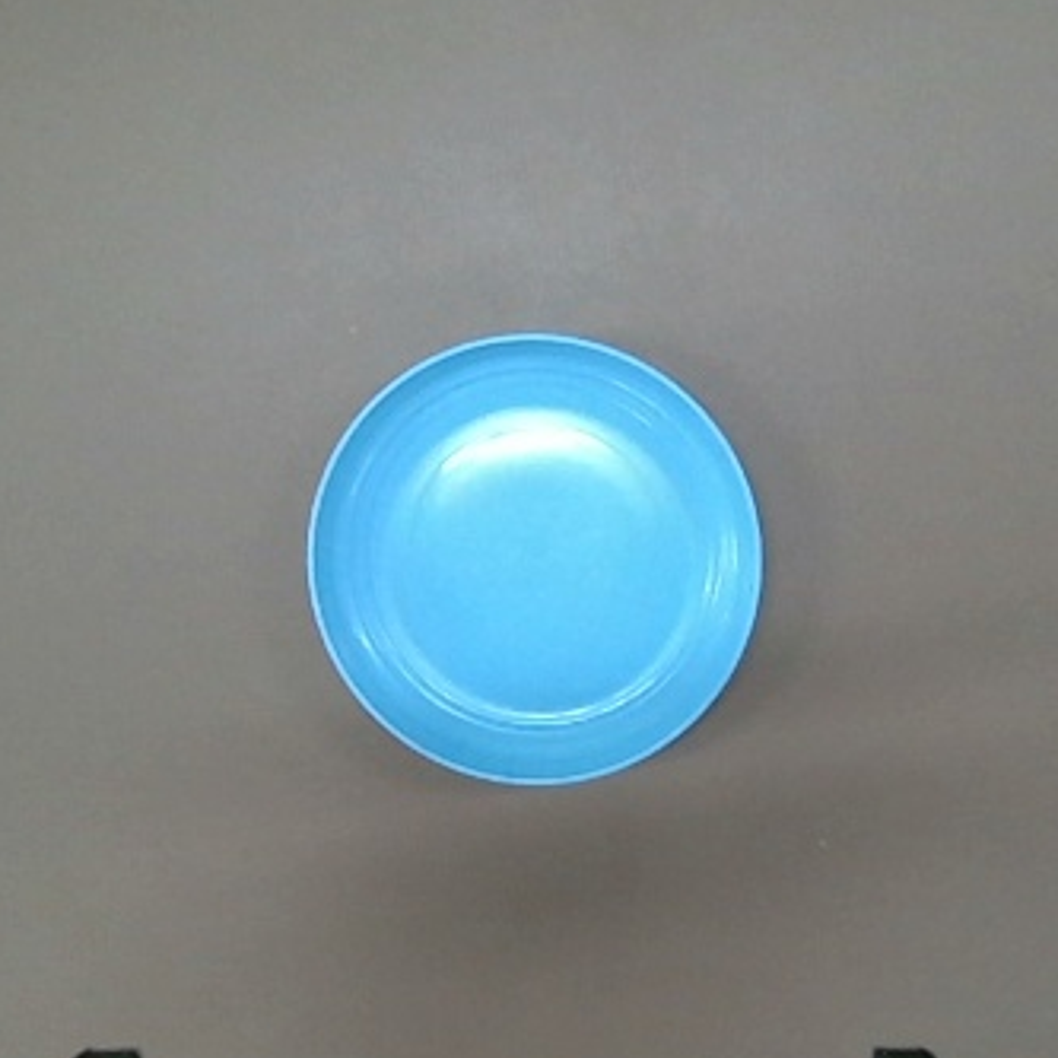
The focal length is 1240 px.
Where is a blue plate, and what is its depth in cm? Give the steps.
Location: (532, 519)
Endpoints: (375, 399), (694, 718)
Span in the image = √((694 - 375)² + (718 - 399)²) = 451 px
Actual span ≈ 19.6 cm
Distance from the camera = focal length · actual span / span in the image = 1240 · 19.6 / 451 = 53.9 cm
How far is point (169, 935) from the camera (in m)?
0.587
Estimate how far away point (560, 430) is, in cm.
54.4
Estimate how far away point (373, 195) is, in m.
0.535
